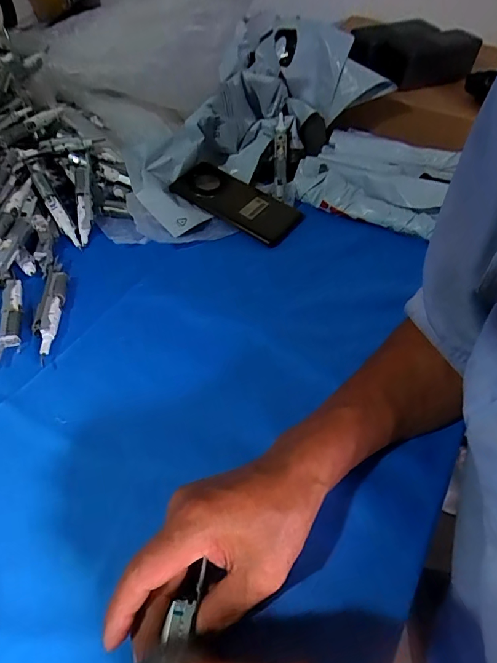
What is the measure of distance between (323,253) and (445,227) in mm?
212

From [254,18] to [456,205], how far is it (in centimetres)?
62.9

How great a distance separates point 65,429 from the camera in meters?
0.36

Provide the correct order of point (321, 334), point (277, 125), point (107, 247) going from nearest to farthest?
1. point (321, 334)
2. point (107, 247)
3. point (277, 125)

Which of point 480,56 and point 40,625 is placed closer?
point 40,625

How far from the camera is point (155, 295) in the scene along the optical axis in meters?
0.46

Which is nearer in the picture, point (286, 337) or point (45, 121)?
point (286, 337)

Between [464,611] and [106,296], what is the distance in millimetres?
440

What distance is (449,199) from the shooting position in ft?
0.92

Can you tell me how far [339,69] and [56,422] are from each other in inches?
21.02

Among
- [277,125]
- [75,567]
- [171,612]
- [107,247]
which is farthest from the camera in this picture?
[277,125]

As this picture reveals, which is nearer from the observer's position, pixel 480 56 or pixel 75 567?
pixel 75 567

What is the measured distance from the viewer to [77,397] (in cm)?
38.0

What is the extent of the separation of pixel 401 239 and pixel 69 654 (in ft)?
1.64

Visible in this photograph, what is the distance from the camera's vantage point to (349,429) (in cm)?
29.9

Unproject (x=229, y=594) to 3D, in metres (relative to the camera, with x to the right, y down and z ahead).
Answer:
(-0.012, 0.161, 0.255)

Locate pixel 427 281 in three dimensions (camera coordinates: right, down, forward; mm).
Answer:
(133, -37, 308)

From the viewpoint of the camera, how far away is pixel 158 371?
40.1 centimetres

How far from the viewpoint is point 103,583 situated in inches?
11.47

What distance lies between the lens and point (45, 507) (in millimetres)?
326

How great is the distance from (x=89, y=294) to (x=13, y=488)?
0.682 ft

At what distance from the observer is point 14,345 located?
415 millimetres

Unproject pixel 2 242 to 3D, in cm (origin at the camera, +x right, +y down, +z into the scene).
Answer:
(-27.4, -10.0, 46.2)
